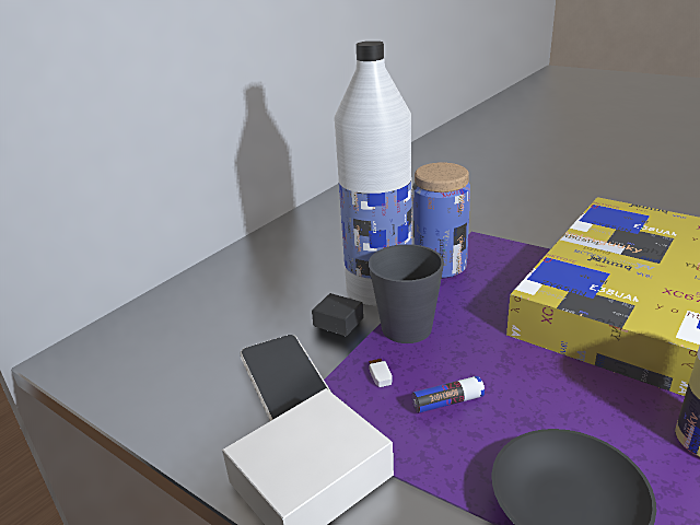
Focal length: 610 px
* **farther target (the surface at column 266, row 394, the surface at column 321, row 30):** surface at column 321, row 30
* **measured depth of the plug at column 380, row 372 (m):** 0.64
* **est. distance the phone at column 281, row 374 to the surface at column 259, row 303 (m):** 0.16
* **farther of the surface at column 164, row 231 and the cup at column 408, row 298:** surface at column 164, row 231
